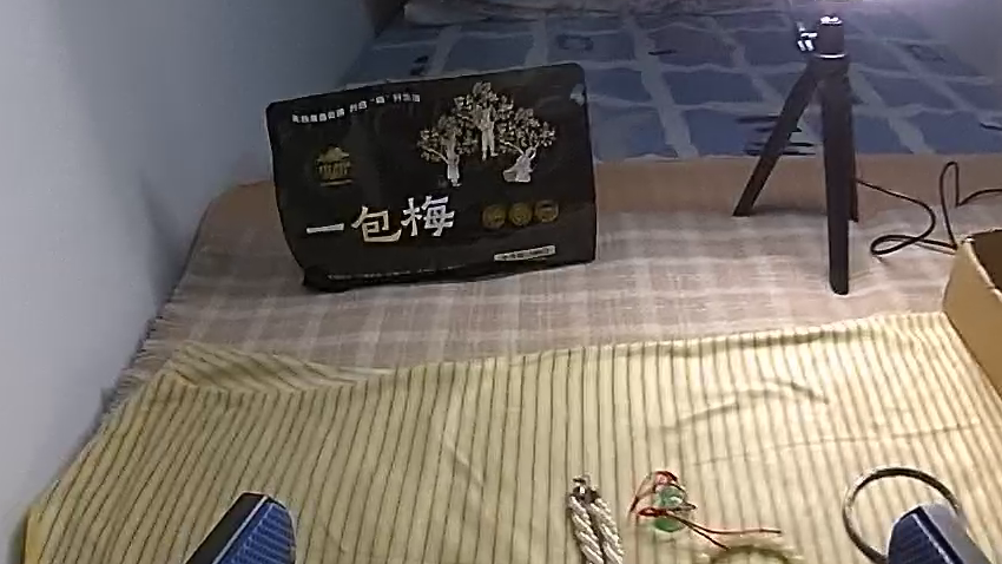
Lengthwise, the black printed package at x=426, y=175 comes in at around 236 mm.
Edge to edge, the black printed package at x=426, y=175 spans 148 mm.
Measured point to point, the tripod at x=825, y=79 and the black printed package at x=426, y=175 are 302 mm apart.
Looking through the camera, the tripod at x=825, y=79 is about 496 mm away.
